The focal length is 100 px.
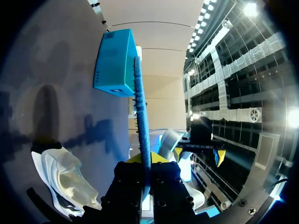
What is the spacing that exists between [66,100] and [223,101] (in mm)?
5427

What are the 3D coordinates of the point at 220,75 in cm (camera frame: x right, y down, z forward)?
(367.5, -202.7, 379.1)

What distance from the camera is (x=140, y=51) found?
6.495ft

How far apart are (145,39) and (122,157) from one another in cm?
222.1

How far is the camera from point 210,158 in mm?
4898

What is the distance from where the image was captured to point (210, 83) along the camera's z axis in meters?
4.691

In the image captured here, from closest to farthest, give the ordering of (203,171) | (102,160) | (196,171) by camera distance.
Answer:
(102,160) < (203,171) < (196,171)

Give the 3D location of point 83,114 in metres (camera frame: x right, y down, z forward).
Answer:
(-0.232, 0.001, 0.297)

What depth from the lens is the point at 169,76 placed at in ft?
8.759

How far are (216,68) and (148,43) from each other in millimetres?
4277

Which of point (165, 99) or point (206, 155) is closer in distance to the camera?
point (165, 99)

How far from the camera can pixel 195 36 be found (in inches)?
154.20

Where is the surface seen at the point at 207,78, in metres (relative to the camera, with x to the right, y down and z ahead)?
(3.560, -2.158, 4.921)

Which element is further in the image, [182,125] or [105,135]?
[182,125]

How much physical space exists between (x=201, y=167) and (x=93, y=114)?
743.3cm

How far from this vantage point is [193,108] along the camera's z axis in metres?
6.826

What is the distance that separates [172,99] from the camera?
2.506 m

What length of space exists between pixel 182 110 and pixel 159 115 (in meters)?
0.634

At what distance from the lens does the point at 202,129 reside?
0.834 feet

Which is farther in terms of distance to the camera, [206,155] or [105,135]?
[206,155]

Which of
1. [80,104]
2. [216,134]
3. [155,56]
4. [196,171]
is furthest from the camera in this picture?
[196,171]

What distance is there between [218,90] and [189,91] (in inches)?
113.15

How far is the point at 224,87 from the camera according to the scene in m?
3.671
